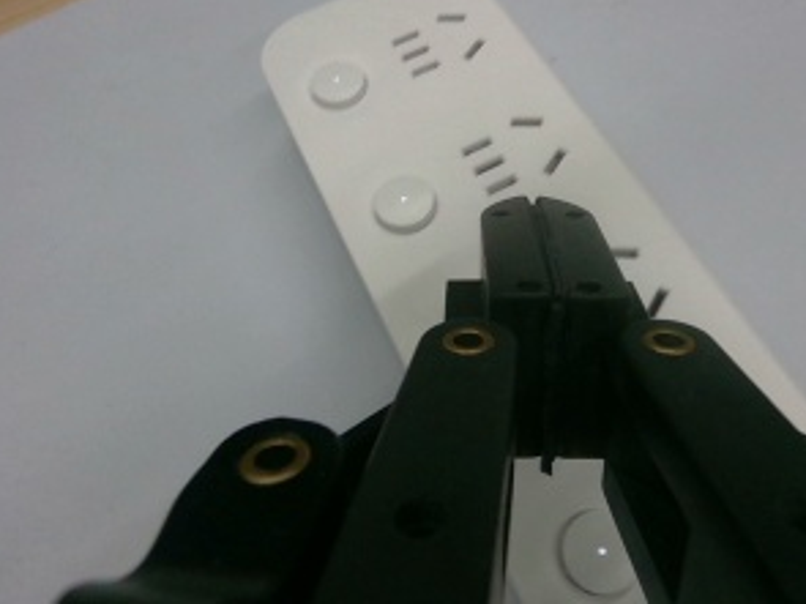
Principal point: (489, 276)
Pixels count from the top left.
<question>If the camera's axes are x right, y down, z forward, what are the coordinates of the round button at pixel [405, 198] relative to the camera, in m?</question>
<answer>[-0.020, -0.018, 0.140]</answer>
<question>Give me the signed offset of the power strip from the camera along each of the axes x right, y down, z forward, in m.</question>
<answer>[-0.013, -0.039, 0.150]</answer>
